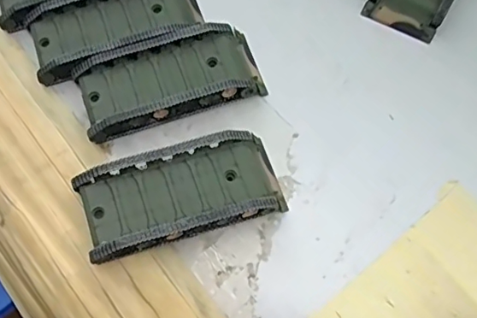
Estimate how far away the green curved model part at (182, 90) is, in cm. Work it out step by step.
Opposite edges: (83, 104), (251, 54)
True size ~ 9.5 cm
Apparent size = sqrt((251 - 83)**2 + (104 - 54)**2) = 175 px
Focal length ~ 520 px
Depth = focal length * true size / apparent size = 520 * 9.5 / 175 = 28.2 cm
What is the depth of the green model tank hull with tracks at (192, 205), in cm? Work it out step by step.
Opposite edges: (85, 216), (271, 164)
True size ~ 9.5 cm
Apparent size = sqrt((271 - 85)**2 + (216 - 164)**2) = 193 px
Depth = focal length * true size / apparent size = 520 * 9.5 / 193 = 25.6 cm
